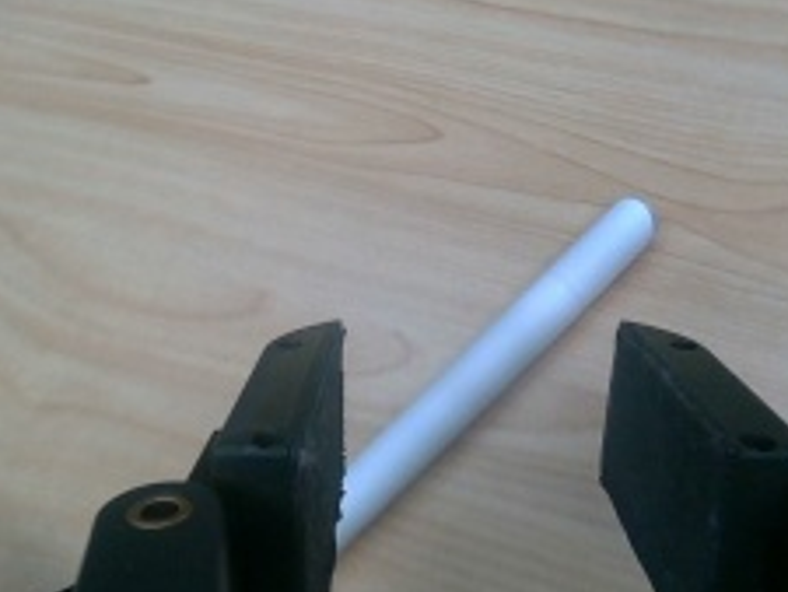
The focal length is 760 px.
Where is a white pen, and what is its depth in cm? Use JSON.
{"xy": [499, 355], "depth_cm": 16.9}
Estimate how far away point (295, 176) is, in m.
0.212
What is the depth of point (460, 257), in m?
0.192
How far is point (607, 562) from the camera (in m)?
0.157
